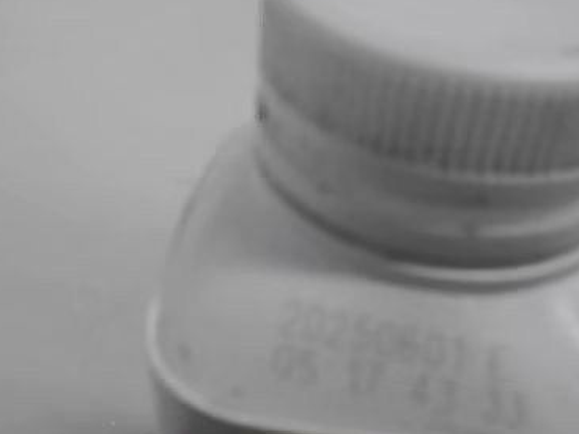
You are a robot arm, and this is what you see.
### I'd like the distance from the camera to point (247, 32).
29.4cm.

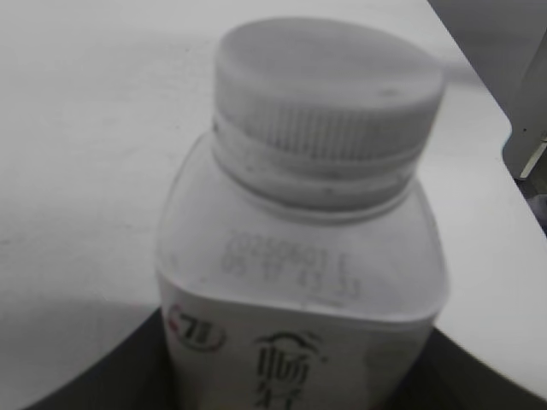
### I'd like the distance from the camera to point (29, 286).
16.0cm.

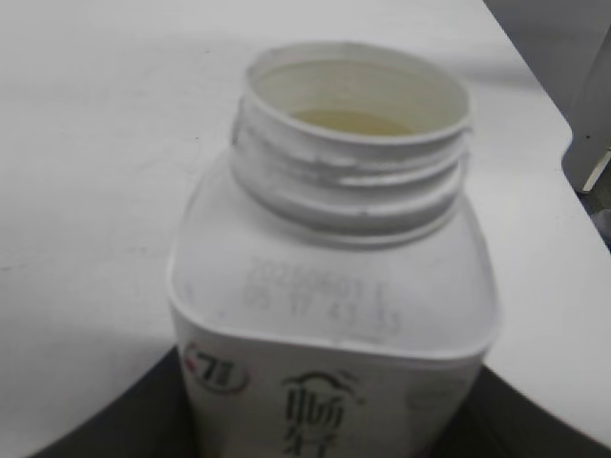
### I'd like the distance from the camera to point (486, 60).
34.8cm.

